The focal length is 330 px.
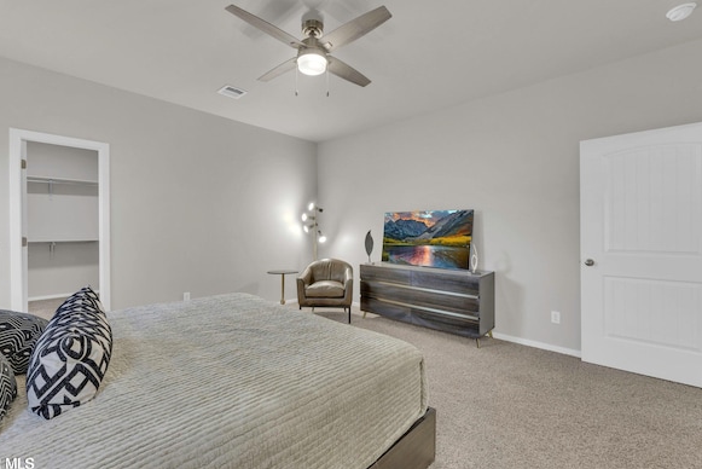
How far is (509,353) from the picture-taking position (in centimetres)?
336

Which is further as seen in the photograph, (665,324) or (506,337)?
(506,337)

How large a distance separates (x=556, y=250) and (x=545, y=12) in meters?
2.16

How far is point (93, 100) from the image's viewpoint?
10.7 ft

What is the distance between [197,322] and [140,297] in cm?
219

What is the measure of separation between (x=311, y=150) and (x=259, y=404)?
4943 millimetres

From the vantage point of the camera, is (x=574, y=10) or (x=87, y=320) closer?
(x=87, y=320)

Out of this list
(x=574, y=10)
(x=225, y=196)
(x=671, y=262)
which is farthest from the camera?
(x=225, y=196)

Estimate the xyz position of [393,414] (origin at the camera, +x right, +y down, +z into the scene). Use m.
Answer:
(0.19, 0.81, 1.50)

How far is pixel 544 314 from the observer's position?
3.52 m

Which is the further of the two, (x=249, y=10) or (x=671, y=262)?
(x=671, y=262)

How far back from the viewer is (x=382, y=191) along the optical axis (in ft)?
15.9

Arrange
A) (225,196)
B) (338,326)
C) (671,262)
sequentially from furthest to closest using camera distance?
(225,196) → (671,262) → (338,326)

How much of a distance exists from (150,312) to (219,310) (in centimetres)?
46

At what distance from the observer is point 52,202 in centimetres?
486

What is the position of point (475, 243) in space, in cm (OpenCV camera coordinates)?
(147, 10, 399)

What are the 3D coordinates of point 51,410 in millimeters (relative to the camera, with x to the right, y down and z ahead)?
(-925, 541, 979)

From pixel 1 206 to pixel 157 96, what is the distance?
1805mm

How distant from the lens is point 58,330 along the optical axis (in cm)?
112

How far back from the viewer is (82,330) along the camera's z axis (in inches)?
45.5

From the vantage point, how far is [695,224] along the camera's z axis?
2.69 m

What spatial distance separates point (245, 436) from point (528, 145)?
12.3 ft

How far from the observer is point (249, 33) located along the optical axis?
8.07ft
